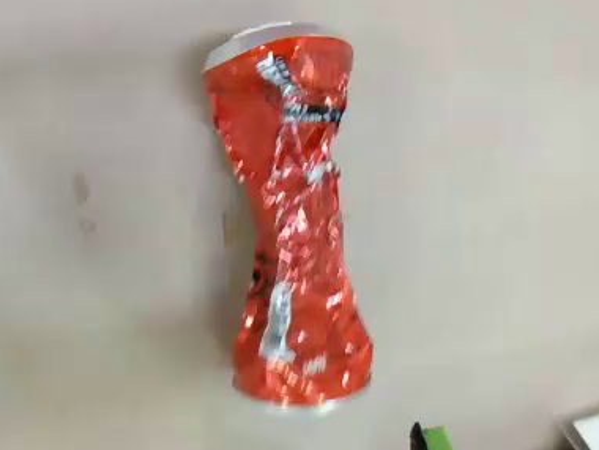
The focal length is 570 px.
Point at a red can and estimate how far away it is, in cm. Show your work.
Position in the image: (292, 220)
Endpoints: (275, 24), (301, 405)
Size in the image = sqrt((301 - 275)^2 + (405 - 24)^2) = 382 px
Physical size: about 12.6 cm
Distance from the camera = focal length * physical size / size in the image = 570 * 12.6 / 382 = 18.8 cm
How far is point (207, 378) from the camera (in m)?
0.235
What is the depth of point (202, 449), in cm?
24.3
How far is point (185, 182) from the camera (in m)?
0.213
